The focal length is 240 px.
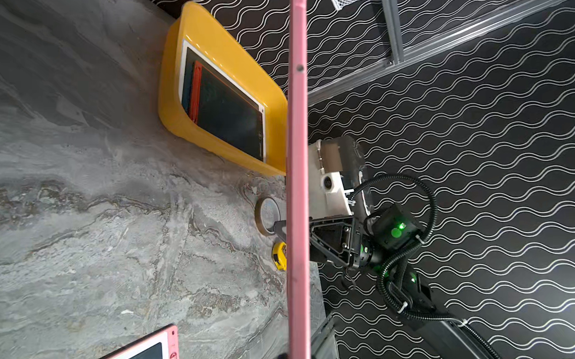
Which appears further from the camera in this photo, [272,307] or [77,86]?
[272,307]

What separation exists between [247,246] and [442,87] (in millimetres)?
690

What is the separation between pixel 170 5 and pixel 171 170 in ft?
0.978

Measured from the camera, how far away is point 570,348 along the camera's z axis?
19.07 inches

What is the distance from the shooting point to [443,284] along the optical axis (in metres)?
0.621

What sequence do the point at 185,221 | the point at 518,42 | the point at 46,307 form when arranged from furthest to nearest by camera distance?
the point at 518,42, the point at 185,221, the point at 46,307

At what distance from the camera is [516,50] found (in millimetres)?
592

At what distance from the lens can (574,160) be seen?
51.6 centimetres

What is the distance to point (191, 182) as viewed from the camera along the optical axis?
40.9 cm

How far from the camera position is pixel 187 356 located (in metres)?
0.365

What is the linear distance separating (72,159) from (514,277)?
88.2 centimetres

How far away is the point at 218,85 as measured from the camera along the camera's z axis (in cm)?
50.8

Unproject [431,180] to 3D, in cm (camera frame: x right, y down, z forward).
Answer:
(42.2, 0.3, 66.3)

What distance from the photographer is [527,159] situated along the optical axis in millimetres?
560

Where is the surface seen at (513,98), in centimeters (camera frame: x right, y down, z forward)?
(60.1, -20.1, 58.7)

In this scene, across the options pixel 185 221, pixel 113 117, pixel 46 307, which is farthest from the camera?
pixel 185 221

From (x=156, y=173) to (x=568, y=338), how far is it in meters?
0.895

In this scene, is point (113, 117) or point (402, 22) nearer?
point (113, 117)

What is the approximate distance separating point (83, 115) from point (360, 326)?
80.8 cm

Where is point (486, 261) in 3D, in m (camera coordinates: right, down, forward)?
(0.516, 0.199, 0.578)

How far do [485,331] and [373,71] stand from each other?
75.2 cm

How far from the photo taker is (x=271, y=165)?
2.104ft

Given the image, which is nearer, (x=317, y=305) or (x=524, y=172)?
(x=524, y=172)
